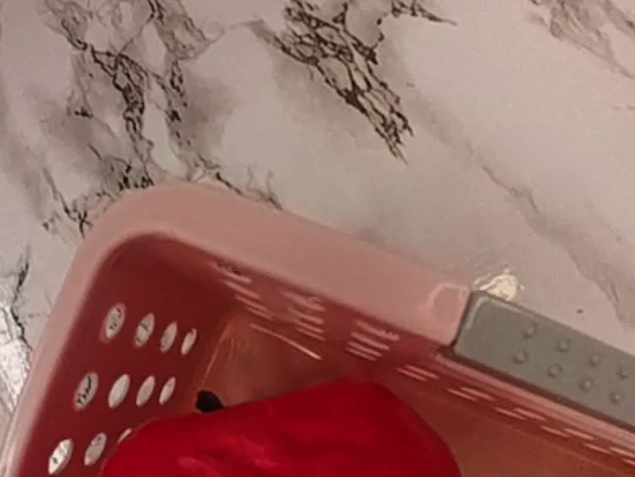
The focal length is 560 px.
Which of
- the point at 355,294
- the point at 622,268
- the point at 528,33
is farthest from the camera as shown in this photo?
the point at 528,33

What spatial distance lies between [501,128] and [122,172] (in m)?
0.130

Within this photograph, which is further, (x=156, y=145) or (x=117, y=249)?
(x=156, y=145)

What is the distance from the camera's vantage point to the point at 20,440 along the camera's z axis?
0.084 metres

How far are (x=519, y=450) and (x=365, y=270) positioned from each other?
0.340 ft

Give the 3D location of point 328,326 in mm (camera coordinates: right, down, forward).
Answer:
(2, 19, 120)

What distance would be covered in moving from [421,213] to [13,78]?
166 mm

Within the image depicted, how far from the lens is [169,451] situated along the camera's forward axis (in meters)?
0.074

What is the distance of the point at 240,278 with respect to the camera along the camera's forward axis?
10.5cm

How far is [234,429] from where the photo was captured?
0.078 metres

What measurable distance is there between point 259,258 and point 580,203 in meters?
0.132

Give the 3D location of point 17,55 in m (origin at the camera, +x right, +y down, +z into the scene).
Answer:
(-0.121, -0.078, 0.199)

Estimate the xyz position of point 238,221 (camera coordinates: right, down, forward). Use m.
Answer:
(-0.013, -0.003, 0.092)

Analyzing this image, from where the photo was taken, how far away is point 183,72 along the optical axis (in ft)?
0.631

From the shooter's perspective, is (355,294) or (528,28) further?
(528,28)

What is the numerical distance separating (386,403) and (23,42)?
0.204 m

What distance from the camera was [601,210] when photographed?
0.175 metres

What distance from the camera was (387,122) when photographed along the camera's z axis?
0.605 ft

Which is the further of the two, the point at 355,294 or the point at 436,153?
the point at 436,153

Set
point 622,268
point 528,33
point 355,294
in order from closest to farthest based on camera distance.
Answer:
1. point 355,294
2. point 622,268
3. point 528,33

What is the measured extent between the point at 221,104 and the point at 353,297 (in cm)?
12.1

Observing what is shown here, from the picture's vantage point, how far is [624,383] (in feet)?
0.271

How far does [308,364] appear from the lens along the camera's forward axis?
0.165 meters
